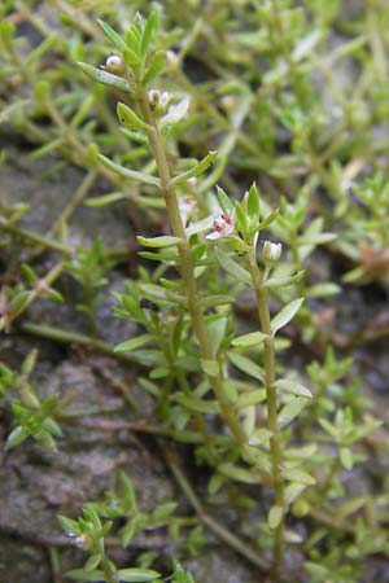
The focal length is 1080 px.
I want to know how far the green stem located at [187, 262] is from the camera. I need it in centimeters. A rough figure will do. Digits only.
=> 12
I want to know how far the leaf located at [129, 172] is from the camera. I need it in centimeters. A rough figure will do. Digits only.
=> 12
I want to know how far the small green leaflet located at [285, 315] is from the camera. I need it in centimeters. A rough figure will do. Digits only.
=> 12
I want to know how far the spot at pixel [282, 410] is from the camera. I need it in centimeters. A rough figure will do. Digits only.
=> 13
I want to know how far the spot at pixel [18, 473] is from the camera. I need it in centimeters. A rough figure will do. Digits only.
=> 13
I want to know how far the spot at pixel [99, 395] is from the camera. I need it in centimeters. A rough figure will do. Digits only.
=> 14
